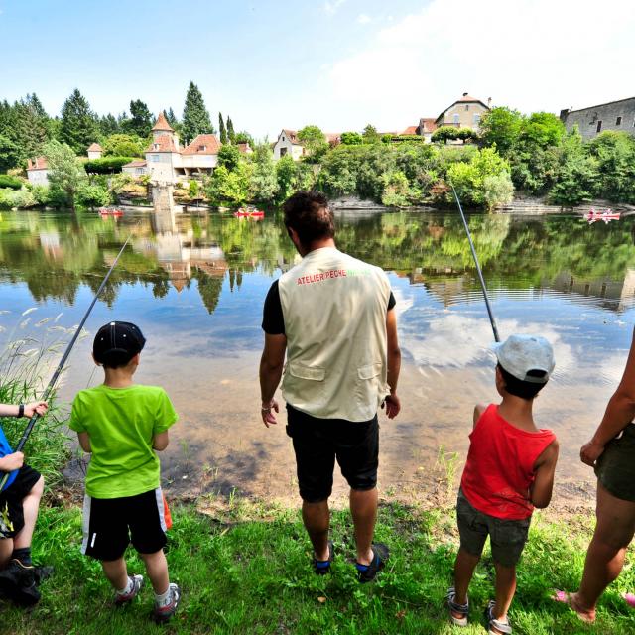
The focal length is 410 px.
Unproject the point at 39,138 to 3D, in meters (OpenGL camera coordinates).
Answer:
(-49.79, 32.04, -73.25)

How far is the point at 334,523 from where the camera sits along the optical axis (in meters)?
2.91

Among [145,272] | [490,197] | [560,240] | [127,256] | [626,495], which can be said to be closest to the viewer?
[626,495]

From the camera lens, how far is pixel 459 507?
206 centimetres

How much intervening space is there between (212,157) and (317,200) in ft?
207

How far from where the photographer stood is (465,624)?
2.04 metres

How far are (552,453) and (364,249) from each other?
57.8 feet

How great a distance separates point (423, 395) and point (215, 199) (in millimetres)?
49670

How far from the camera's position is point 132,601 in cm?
218

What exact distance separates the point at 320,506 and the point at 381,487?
60.0 inches

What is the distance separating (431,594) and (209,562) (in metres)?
1.31

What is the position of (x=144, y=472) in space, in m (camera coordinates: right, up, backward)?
(-0.85, -0.77, -2.02)

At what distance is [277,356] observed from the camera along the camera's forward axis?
2.23 metres

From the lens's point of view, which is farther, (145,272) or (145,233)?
(145,233)

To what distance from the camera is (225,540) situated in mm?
2734

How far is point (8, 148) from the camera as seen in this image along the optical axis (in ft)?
222

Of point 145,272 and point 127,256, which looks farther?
point 127,256

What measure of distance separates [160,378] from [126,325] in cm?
461

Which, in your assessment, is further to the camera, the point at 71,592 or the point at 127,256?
the point at 127,256

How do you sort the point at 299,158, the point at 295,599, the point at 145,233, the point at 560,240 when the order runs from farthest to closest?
the point at 299,158
the point at 145,233
the point at 560,240
the point at 295,599

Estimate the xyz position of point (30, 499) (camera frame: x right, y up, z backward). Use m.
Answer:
(-1.66, -1.06, -2.37)

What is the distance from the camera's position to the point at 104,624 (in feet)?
6.70

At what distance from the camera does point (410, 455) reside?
13.9 feet
